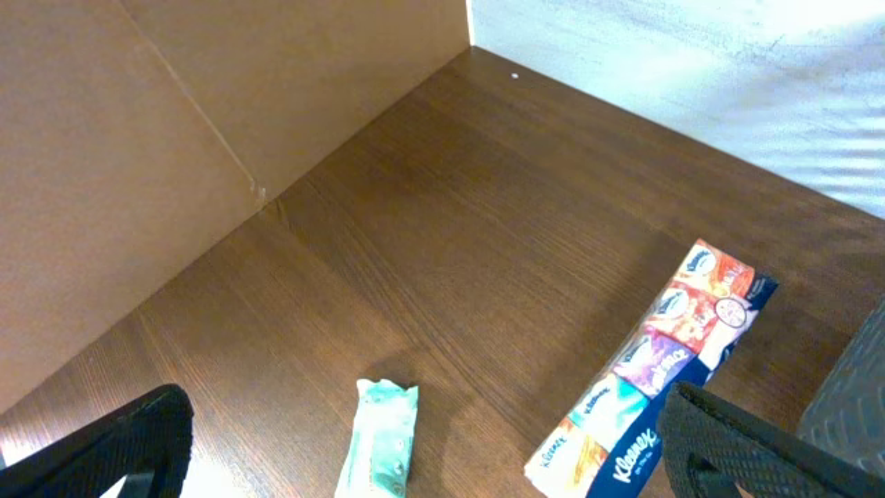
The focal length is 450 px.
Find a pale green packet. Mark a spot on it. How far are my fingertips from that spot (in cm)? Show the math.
Where the fingertips would meet: pixel (438, 409), depth: about 9.5 cm
Pale green packet: pixel (379, 455), depth: about 38.1 cm
Forward = object depth - fingertip depth = 38.1 - 9.5 = 28.6 cm
Right of the fingertips: about -5.3 cm
Down from the fingertips: about 14.1 cm
Straight-line distance = sqrt(forward^2 + right^2 + down^2) = sqrt(28.6^2 + (-5.3)^2 + 14.1^2) = 32.3 cm
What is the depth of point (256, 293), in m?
0.539
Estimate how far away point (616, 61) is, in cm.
56.8
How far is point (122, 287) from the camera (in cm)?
52.9
